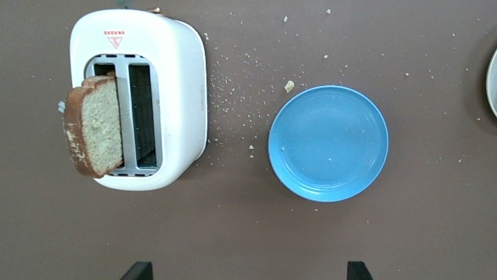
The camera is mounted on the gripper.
**Question:** In the camera view, which side of the white toaster, left or right, faces away from the gripper?
1) left
2) right
**Answer:** 1

**Question:** Where, right or left, would the white toaster be in a left-right mirrored copy of the picture?
1) left
2) right
**Answer:** 2

